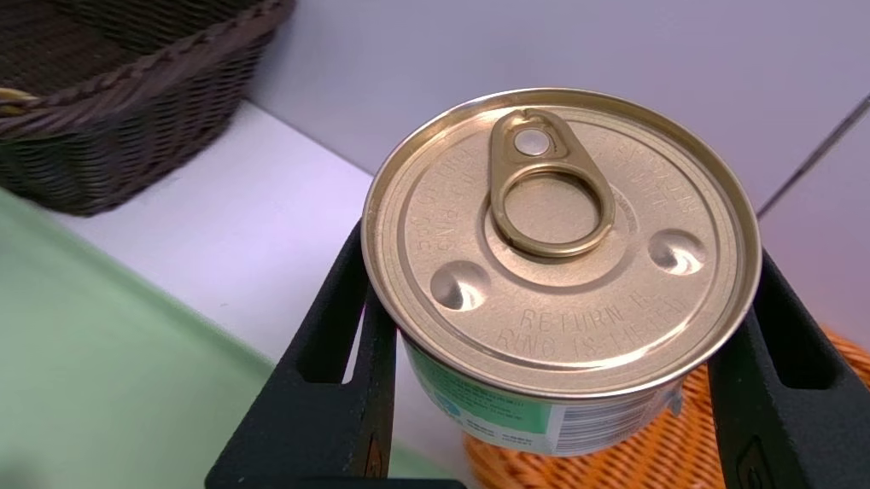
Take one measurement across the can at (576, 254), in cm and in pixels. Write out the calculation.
Actual size: about 6.8 cm
Edges: (404, 340), (734, 176)
Size in pixels = sqrt((734 - 404)^2 + (340 - 176)^2) = 369 px
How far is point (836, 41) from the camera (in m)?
0.24
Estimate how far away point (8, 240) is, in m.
0.28
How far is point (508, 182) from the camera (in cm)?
10.0
